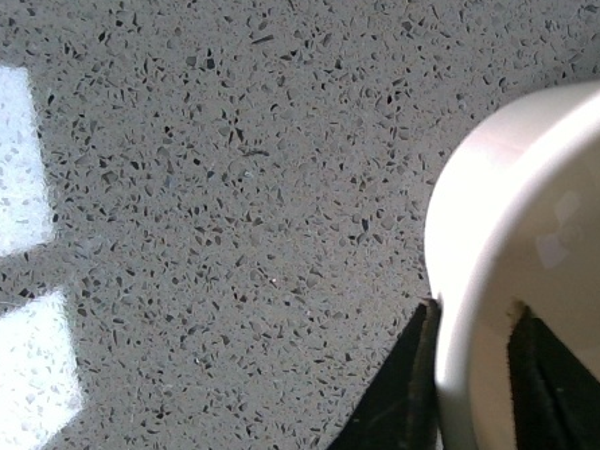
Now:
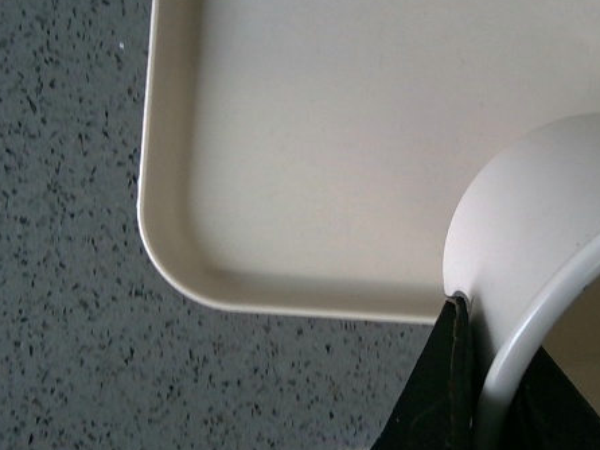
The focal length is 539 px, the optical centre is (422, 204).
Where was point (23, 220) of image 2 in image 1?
out of view
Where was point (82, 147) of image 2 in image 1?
out of view
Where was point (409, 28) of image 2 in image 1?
out of view
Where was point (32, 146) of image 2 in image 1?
out of view
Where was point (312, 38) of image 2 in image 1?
out of view
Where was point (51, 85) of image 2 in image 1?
out of view
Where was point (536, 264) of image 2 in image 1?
moved
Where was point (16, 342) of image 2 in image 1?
out of view
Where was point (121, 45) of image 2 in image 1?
out of view
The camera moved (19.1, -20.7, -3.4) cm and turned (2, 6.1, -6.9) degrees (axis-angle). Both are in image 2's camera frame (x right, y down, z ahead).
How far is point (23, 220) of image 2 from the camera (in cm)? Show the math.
Same point in image 1: out of view, so can't triangulate
Estimated depth ≈ 17.8 cm
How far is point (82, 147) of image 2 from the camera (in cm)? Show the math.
Same point in image 1: out of view, so can't triangulate
Estimated depth ≈ 17.9 cm
